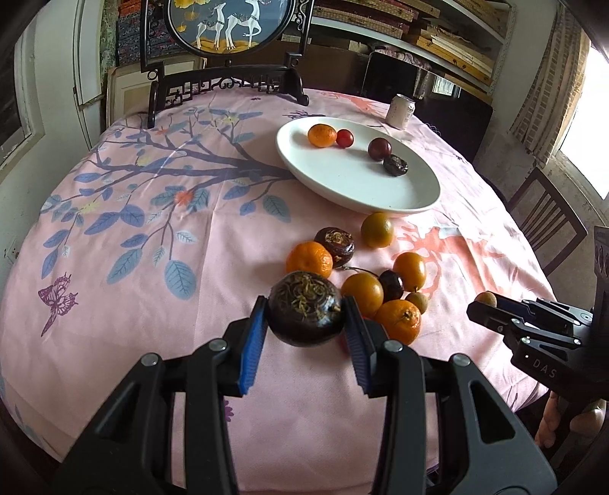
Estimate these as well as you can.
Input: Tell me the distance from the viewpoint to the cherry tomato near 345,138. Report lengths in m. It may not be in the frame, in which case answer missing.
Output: From where the picture was taken, the cherry tomato near 345,138 is about 0.357 m away.
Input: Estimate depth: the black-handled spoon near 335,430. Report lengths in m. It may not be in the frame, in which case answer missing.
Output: missing
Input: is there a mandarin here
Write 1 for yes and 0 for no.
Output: 1
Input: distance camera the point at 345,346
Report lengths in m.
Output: Relative to the camera, the point at 345,346 sits at a depth of 0.172 m.
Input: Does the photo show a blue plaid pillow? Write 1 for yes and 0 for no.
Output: 0
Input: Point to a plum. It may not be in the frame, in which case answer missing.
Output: 380,147
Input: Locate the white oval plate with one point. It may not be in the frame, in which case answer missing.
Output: 354,183
